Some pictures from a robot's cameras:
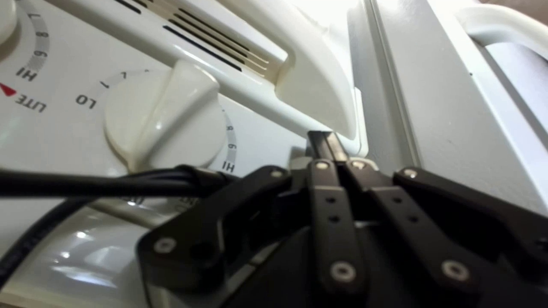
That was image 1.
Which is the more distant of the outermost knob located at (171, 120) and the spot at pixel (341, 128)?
spot at pixel (341, 128)
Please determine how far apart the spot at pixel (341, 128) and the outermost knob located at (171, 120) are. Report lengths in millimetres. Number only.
124
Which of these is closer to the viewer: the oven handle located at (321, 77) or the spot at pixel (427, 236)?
spot at pixel (427, 236)
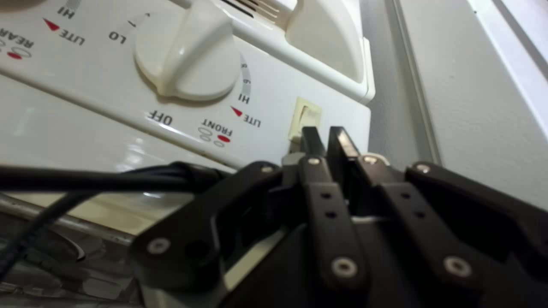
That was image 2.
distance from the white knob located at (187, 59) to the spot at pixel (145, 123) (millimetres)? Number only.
36
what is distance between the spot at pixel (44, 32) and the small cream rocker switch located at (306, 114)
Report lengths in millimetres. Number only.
133
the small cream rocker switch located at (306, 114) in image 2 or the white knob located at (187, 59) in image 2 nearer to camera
white knob
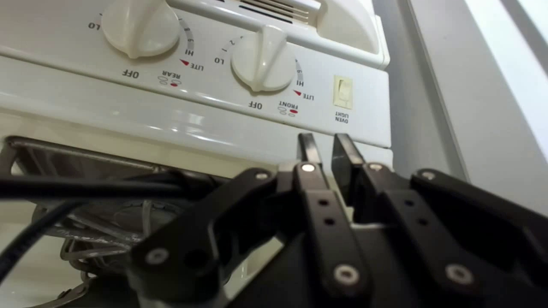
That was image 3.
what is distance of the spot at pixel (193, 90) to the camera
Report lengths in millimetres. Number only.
233
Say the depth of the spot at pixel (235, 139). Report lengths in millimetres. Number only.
225
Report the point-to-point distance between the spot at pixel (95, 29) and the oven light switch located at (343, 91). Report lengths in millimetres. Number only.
206
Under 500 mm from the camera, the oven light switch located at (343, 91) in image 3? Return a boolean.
True
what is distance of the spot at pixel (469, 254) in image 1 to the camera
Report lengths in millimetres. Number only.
77
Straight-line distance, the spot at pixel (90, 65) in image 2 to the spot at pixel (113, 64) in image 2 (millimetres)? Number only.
10
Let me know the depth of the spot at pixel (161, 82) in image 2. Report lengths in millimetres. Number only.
143
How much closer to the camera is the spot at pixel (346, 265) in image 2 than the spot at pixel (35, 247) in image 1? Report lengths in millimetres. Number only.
37
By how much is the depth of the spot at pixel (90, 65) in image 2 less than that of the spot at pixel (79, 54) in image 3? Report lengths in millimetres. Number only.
85
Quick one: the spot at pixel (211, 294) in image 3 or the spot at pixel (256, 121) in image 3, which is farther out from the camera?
spot at pixel (256, 121) in image 3
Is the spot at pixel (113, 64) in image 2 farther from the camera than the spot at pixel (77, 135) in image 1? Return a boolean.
True
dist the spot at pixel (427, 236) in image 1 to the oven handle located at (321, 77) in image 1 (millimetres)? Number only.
145
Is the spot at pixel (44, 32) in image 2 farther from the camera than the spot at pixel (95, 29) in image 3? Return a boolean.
False
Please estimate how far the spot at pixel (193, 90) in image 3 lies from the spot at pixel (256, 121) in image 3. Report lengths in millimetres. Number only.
52
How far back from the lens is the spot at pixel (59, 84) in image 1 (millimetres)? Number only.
130
